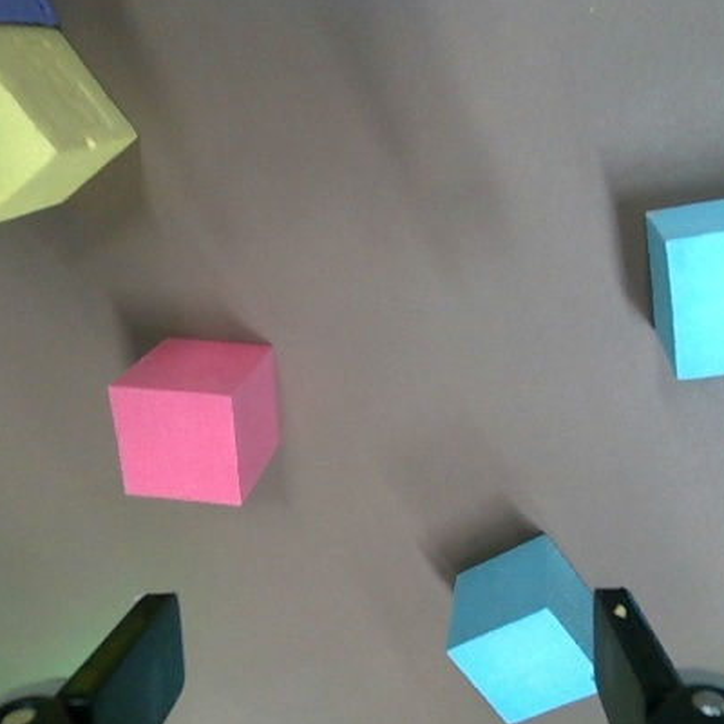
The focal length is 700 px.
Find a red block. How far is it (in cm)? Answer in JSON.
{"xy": [198, 420], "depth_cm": 31.8}
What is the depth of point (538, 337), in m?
0.343
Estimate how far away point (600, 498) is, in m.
0.371
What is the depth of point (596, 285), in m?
0.329
